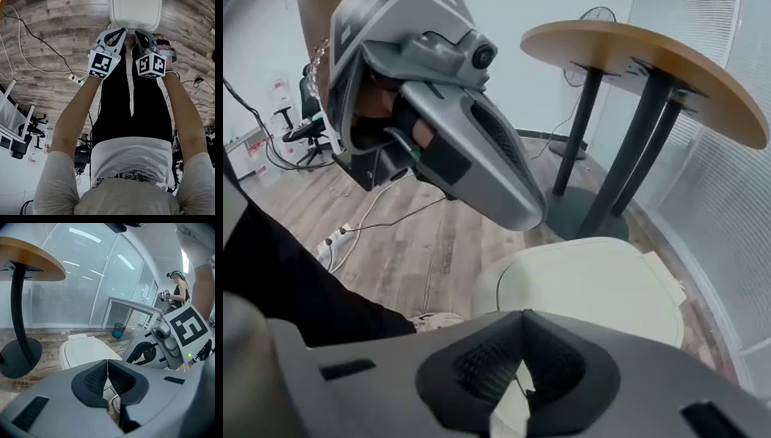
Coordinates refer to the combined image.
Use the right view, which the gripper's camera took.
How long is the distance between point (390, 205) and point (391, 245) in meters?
0.277

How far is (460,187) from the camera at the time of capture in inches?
3.67

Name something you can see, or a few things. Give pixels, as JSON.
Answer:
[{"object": "lid", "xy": [591, 280]}]

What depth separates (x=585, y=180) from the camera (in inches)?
45.92

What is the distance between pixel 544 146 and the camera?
1.606 meters

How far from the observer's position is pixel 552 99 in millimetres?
1465

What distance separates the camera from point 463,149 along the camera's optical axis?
0.268ft

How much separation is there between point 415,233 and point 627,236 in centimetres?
107.7

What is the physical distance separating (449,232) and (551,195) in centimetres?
61.1

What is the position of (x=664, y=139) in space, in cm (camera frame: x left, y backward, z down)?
(-77.8, -53.1, -40.0)

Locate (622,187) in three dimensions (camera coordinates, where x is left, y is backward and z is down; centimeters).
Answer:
(-44.0, -49.6, -11.9)

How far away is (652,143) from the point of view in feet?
1.888

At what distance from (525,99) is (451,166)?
6.099 feet

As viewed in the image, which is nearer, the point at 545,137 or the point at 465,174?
the point at 465,174

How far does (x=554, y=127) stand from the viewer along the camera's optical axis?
1662mm

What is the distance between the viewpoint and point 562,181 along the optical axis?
0.907 metres

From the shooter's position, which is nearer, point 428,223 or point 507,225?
point 507,225

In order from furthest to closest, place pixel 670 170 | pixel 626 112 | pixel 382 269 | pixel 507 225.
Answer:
pixel 626 112, pixel 670 170, pixel 382 269, pixel 507 225
